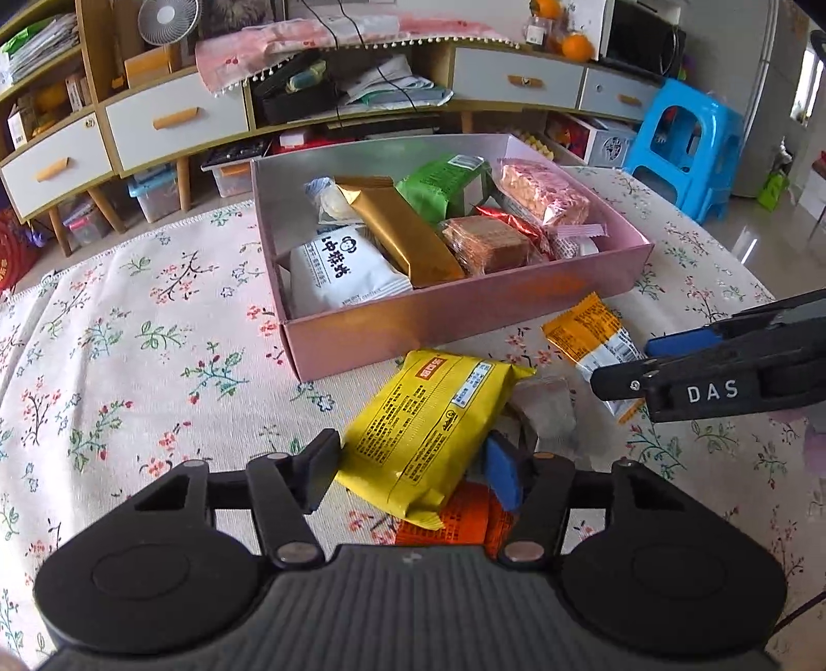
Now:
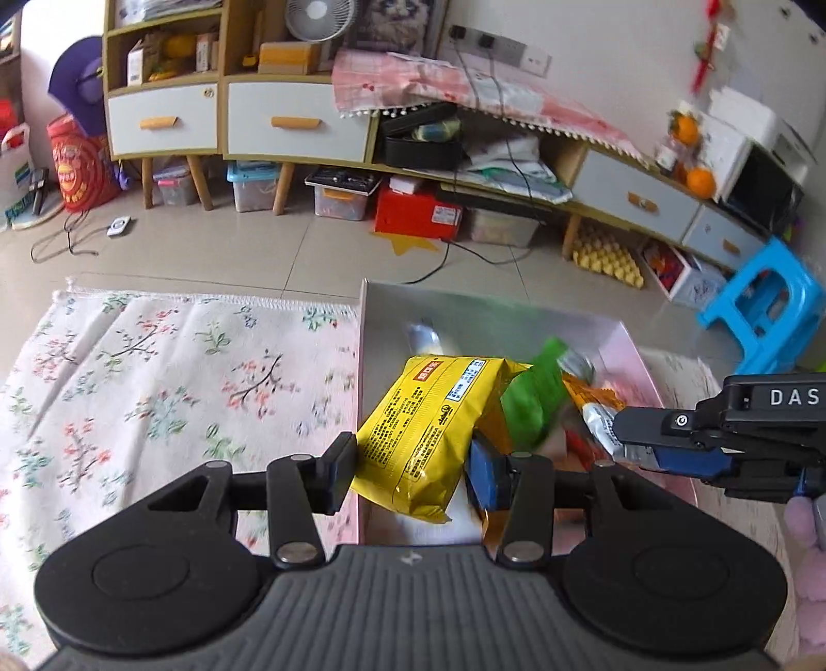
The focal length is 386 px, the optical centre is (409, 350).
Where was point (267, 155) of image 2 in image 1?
[160, 158]
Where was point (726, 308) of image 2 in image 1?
[644, 156]
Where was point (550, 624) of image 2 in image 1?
on the gripper
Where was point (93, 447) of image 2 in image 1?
[46, 396]
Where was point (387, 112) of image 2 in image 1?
[256, 77]
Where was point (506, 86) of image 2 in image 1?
[360, 19]
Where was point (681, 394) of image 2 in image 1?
[602, 191]
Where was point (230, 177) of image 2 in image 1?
[133, 192]
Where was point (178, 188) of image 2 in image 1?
[89, 224]
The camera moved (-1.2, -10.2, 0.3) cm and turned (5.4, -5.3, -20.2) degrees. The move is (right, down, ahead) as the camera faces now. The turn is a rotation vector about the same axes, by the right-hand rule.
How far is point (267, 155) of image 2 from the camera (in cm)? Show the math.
In image 1: (160, 158)
Lens distortion: too large to triangulate
Depth by eye ≈ 81.9 cm
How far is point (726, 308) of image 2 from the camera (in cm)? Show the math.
In image 1: (644, 156)
Lens distortion: too large to triangulate
Depth by eye ≈ 97.1 cm
